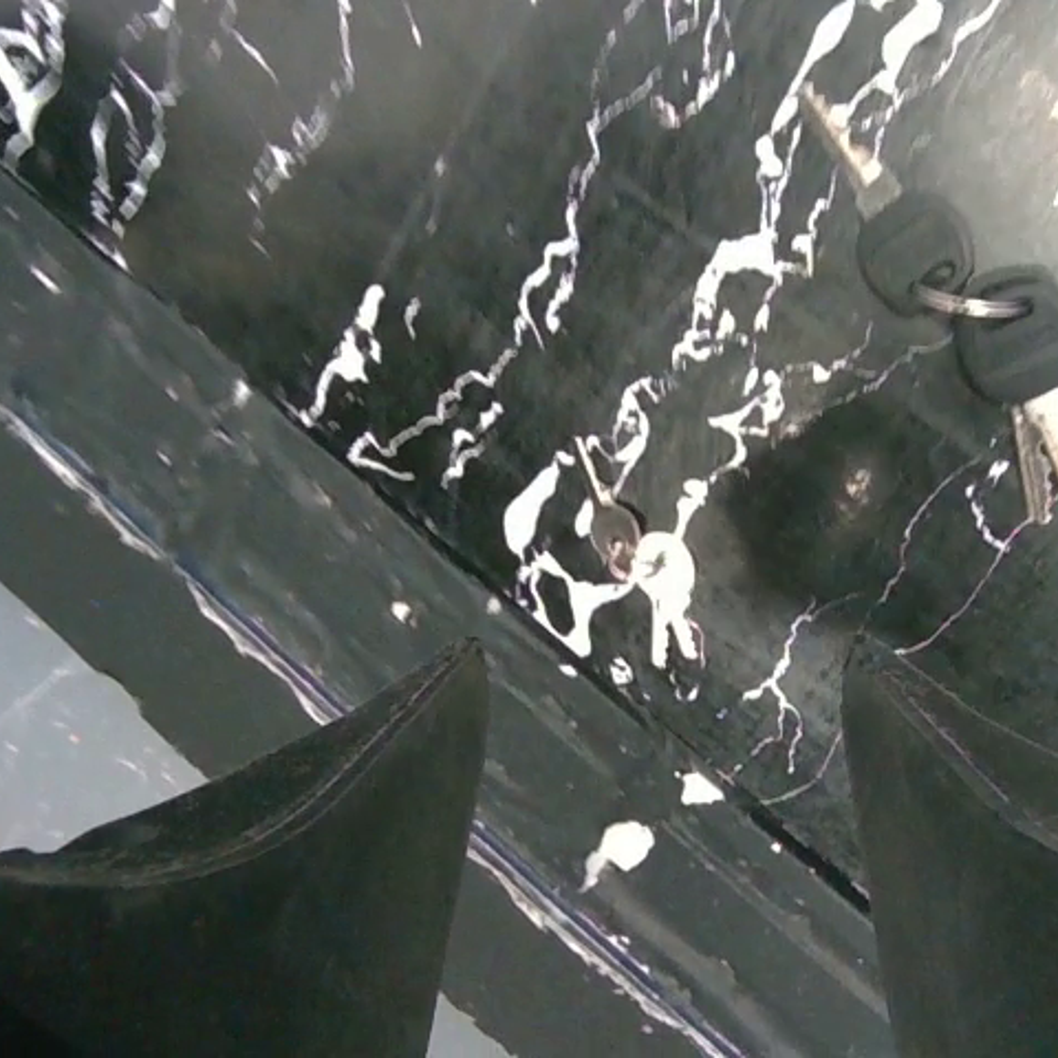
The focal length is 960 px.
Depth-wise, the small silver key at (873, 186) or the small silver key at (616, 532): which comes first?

the small silver key at (873, 186)

